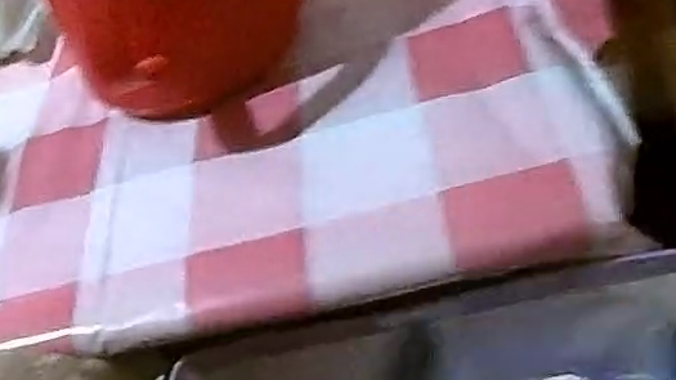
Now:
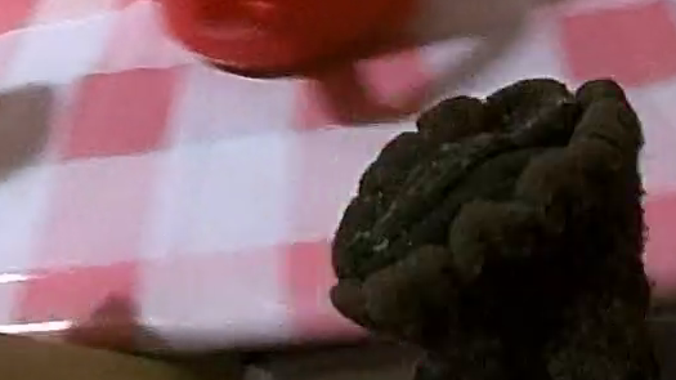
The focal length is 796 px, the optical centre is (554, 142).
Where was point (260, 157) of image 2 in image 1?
[172, 187]
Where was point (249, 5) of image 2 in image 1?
[141, 66]
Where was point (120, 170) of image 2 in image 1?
[61, 212]
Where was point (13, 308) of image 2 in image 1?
out of view
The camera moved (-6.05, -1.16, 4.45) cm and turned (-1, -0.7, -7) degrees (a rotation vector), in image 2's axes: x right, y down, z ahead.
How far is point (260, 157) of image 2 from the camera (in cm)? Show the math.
In image 1: (172, 187)
Lens distortion: too large to triangulate
Depth ≈ 29.2 cm
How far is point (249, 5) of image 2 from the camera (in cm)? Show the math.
In image 1: (141, 66)
Lens distortion: too large to triangulate
Depth ≈ 26.1 cm
